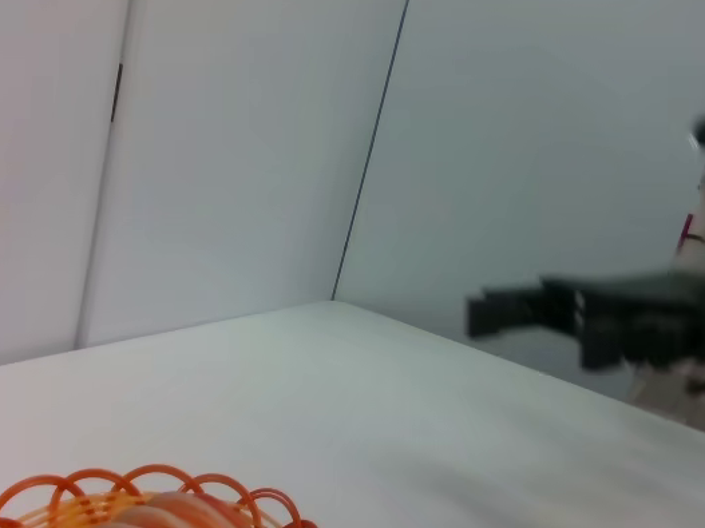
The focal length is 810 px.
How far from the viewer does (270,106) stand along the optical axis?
2.484 ft

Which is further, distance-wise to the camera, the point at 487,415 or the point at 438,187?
the point at 438,187

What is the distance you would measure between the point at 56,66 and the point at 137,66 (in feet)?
0.235

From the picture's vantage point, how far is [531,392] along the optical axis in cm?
81.1

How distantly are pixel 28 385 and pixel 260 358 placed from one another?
21.2 centimetres

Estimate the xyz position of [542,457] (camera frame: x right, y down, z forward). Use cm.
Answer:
(15.0, 15.4, 64.6)

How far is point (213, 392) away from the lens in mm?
615

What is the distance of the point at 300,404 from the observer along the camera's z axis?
0.633 metres

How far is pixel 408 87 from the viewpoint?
3.177 feet

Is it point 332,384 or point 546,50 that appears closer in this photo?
point 332,384

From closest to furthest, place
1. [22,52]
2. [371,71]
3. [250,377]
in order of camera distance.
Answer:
1. [22,52]
2. [250,377]
3. [371,71]

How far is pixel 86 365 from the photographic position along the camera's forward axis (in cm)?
60.5

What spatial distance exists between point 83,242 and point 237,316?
0.240 metres

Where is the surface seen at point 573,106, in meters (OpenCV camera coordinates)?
(0.248, -0.177, 0.920)

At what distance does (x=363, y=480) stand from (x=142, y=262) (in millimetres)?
264

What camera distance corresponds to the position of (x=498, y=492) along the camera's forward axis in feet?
1.854

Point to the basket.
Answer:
(83, 515)

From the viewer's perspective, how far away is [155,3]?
23.30 inches
